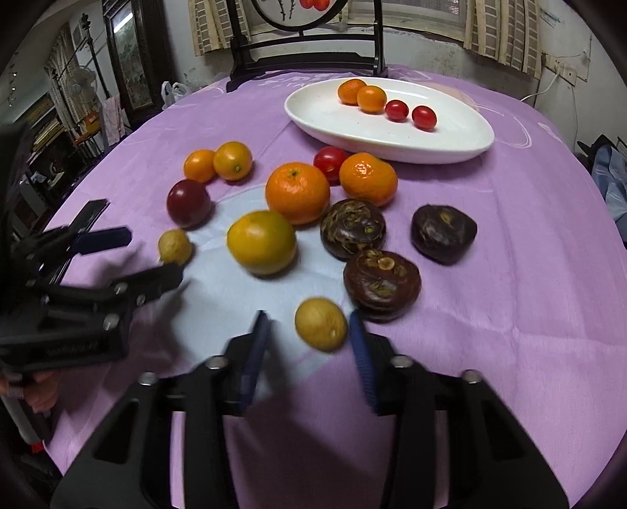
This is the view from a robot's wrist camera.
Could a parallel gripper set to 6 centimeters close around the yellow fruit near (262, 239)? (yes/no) Yes.
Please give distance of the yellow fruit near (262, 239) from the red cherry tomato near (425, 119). Roughly 23.5 centimeters in a straight line.
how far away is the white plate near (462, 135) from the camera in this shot Its depth is about 22.2 centimeters.
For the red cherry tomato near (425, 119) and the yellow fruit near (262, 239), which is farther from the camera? the red cherry tomato
